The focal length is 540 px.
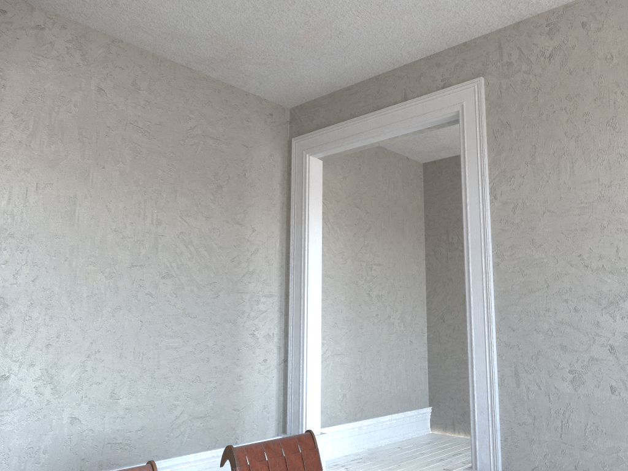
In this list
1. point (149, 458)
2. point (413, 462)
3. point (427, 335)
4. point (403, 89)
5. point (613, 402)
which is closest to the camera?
point (613, 402)

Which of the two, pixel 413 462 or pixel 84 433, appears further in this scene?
pixel 413 462

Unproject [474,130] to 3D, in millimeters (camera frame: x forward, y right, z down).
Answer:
(3839, 968, -739)

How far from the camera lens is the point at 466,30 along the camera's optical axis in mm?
3868

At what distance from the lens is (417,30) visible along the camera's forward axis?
3862 mm

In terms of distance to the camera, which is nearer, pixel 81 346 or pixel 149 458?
pixel 81 346

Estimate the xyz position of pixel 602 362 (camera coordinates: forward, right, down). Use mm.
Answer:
(3122, 1523, 728)

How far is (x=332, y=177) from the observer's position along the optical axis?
5.62 m

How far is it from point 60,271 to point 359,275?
3039 millimetres

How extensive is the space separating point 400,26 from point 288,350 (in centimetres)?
281

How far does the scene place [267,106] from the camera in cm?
504

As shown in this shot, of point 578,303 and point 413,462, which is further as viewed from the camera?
point 413,462

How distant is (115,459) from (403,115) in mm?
3223

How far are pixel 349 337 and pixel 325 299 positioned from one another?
1.70 feet

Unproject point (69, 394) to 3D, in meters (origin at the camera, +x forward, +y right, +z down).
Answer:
(3.46, -1.71, 1.01)

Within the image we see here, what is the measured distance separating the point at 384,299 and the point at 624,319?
3.19 m

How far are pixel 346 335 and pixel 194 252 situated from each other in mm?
1947

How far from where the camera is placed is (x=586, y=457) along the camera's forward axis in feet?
10.2

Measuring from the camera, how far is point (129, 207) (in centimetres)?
391

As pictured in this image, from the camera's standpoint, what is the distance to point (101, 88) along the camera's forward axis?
3.85 metres

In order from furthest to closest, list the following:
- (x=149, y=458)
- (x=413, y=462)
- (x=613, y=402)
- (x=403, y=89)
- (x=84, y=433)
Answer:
(x=413, y=462) → (x=403, y=89) → (x=149, y=458) → (x=84, y=433) → (x=613, y=402)

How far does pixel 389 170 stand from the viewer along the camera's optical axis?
6402 millimetres

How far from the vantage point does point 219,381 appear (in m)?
4.31
